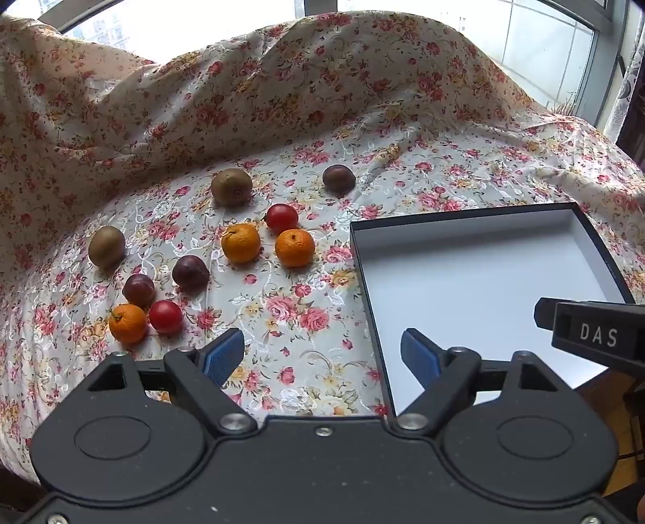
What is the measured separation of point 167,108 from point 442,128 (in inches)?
18.43

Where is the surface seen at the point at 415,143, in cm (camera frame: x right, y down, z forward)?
(14.8, -19.5, 45.2)

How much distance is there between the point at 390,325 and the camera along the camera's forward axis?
26.9 cm

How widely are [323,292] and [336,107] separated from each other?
31.4cm

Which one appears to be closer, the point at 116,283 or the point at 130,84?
the point at 116,283

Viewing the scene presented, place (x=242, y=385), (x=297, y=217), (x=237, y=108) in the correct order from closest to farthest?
(x=242, y=385) < (x=297, y=217) < (x=237, y=108)

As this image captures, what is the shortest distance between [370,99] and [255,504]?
0.513 metres

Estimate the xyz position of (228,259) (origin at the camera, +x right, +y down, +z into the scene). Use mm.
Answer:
(-109, -3, 326)

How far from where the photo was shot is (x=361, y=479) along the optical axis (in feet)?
0.139

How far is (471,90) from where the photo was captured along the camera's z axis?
458mm

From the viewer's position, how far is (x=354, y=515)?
35 mm

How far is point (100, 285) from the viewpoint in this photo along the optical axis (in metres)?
0.310

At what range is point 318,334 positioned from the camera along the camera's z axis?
26.7 cm

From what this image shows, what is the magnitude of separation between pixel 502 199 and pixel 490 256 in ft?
0.389

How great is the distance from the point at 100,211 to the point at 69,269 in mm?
126

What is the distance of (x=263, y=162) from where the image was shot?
438 mm

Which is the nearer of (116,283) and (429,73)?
(116,283)

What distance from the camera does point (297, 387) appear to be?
23.8 centimetres

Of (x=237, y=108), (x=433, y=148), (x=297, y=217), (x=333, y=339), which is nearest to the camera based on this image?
(x=333, y=339)

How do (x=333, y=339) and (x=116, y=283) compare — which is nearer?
(x=333, y=339)

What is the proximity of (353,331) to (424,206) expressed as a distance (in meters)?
0.190

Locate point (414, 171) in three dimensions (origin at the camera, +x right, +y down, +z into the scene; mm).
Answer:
(128, -131, 406)

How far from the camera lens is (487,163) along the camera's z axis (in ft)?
1.353
